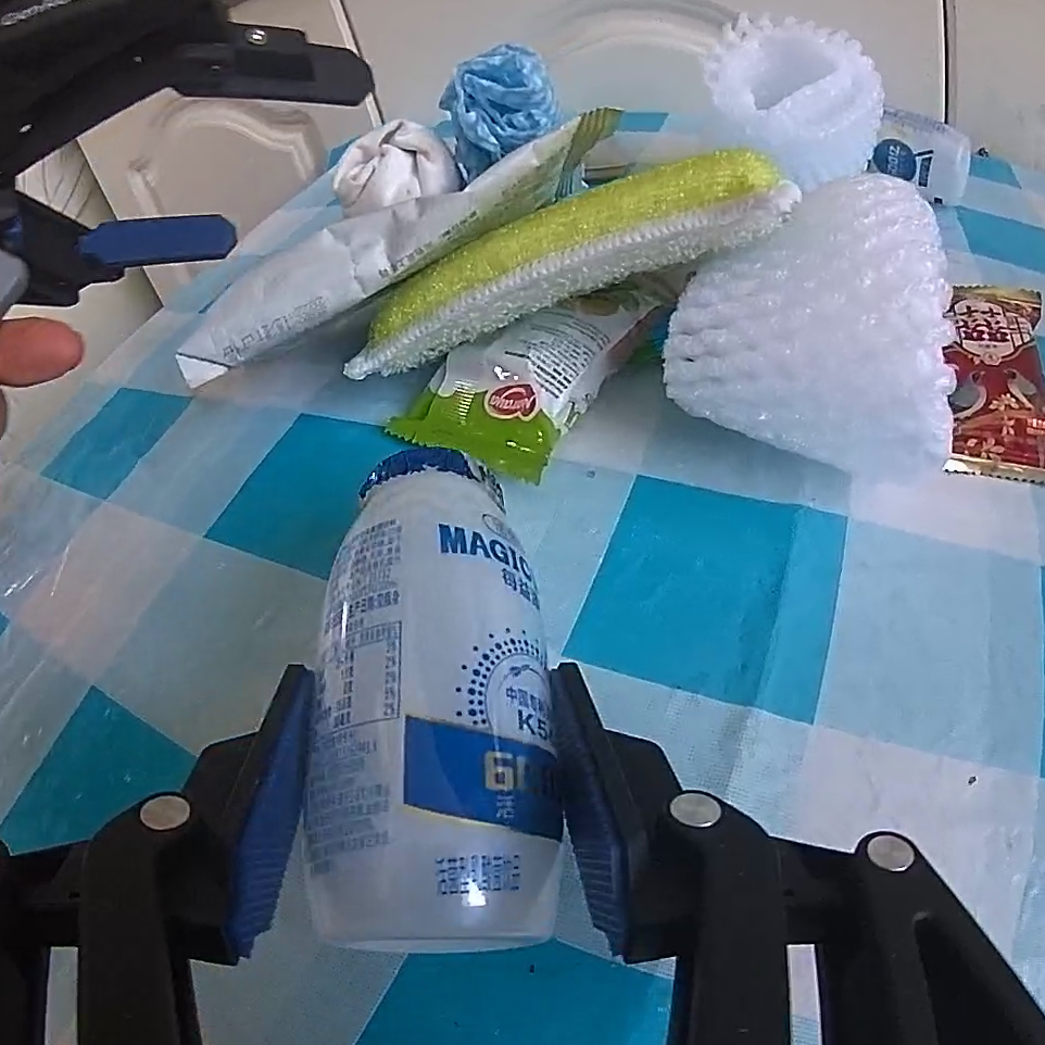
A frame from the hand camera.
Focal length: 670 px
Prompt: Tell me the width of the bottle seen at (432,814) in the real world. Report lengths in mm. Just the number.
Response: 37

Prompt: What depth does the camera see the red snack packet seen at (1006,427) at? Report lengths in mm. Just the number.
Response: 130

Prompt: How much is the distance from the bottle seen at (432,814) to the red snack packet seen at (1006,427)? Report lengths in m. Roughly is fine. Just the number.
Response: 0.17

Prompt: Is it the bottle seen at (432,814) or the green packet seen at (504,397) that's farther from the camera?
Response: green packet

